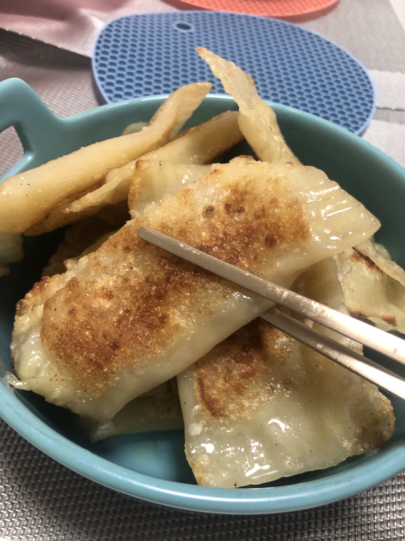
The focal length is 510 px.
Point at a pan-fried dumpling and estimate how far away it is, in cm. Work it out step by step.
Pixel: (171, 295)
Endpoints: (20, 384), (336, 184)
Apparent size = √((336 - 20)² + (384 - 184)²) = 374 px
Actual size ≈ 9.7 cm
Distance from the camera = focal length × actual size / apparent size = 510 × 9.7 / 374 = 13.2 cm
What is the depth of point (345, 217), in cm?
12.7
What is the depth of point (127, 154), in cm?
15.7
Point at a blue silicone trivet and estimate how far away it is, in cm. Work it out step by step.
Pixel: (241, 44)
Endpoints: (96, 41), (373, 85)
Apparent size = √((373 - 96)² + (85 - 41)²) = 280 px
Actual size ≈ 16.7 cm
Distance from the camera = focal length × actual size / apparent size = 510 × 16.7 / 280 = 30.4 cm
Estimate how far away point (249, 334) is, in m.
0.140
